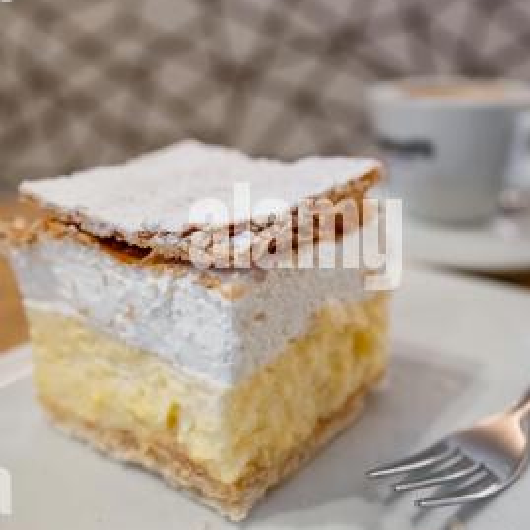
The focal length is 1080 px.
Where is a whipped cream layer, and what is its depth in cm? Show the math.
Pixel: (182, 306)
Edge pixels: (20, 282), (359, 298)
Apparent span = sqrt((359 - 20)^2 + (298 - 282)^2) = 339 px
Physical span ≈ 9.9 cm
Depth = focal length * physical span / apparent span = 1080 * 9.9 / 339 = 31.5 cm
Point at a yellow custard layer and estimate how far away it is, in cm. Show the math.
Pixel: (209, 404)
Edge pixels: (40, 393), (383, 369)
Apparent span = sqrt((383 - 40)^2 + (393 - 369)^2) = 344 px
Physical span ≈ 10.5 cm
Depth = focal length * physical span / apparent span = 1080 * 10.5 / 344 = 33.0 cm
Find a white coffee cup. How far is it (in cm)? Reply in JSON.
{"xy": [467, 142], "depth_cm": 47.5}
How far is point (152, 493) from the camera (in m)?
0.321
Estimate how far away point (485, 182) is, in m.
0.486
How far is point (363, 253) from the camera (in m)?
0.346
